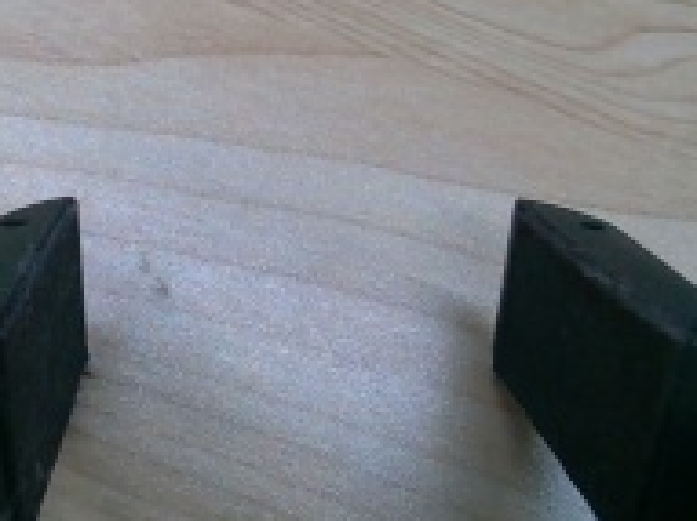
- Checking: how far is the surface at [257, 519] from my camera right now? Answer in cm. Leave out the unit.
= 9.6
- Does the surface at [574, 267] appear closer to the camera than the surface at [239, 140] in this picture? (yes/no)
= Yes.
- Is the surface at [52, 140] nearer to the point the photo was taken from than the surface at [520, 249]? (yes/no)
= No.
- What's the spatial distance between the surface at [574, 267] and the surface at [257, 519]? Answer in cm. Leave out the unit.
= 4.7
